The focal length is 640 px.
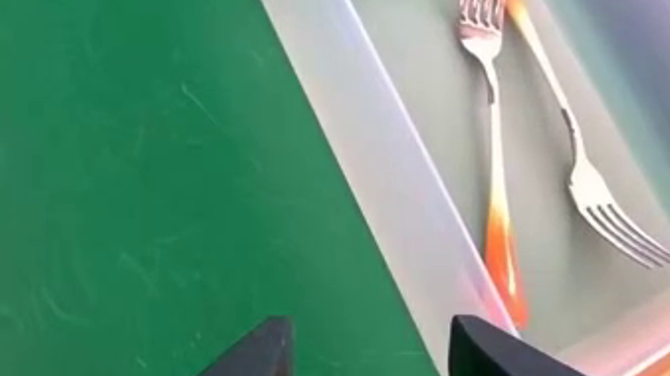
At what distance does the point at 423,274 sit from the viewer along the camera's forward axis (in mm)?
247

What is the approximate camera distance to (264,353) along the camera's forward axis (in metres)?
0.09

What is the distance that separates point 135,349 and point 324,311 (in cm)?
7.4

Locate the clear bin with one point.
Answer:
[387,202]

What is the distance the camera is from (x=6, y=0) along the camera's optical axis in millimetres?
263

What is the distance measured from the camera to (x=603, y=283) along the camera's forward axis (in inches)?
12.16

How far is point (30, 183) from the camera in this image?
9.34 inches

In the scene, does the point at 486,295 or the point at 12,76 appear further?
the point at 12,76

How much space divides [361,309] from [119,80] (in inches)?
5.37

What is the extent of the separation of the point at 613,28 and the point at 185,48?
0.23m

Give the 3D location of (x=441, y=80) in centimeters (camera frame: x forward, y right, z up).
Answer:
(32.7, 5.2, 5.3)

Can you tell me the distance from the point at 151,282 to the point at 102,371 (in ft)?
0.12

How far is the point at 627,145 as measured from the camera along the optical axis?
348 mm

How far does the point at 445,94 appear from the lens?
12.77 inches

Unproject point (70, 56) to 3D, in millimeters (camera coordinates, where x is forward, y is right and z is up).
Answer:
(263, -107, 53)

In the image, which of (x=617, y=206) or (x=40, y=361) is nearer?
(x=40, y=361)

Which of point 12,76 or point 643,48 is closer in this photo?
point 12,76

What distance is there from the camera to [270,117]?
283 mm
